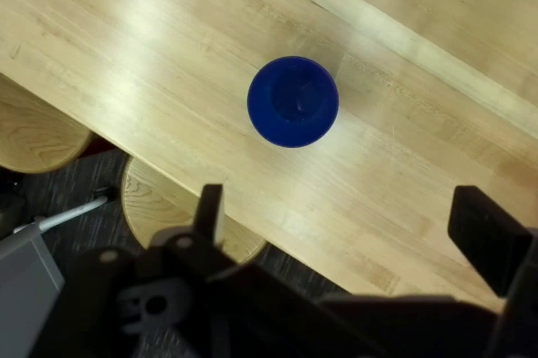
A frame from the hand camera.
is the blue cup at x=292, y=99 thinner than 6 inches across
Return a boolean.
True
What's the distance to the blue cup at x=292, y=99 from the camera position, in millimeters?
Approx. 394 millimeters
